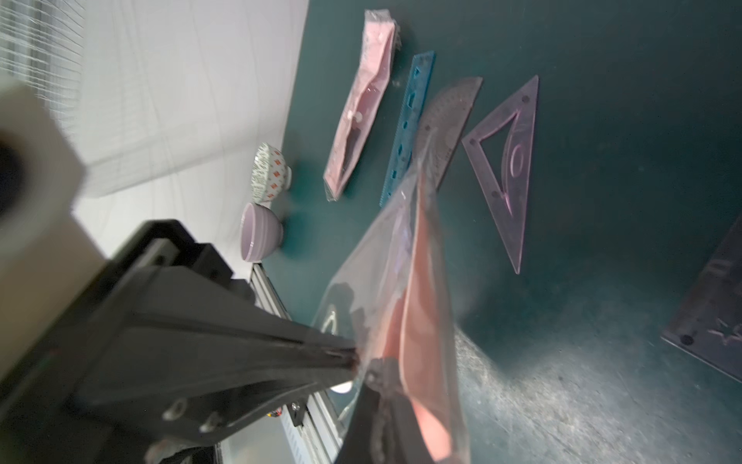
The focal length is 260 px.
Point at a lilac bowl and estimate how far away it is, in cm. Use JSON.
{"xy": [261, 239], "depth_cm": 51.2}
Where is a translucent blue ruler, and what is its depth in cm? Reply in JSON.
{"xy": [416, 91], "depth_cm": 28.8}
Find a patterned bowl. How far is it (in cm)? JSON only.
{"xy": [271, 173], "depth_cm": 49.8}
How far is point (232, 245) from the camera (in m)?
0.66
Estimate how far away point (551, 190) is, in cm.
17.8
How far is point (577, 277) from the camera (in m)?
0.16
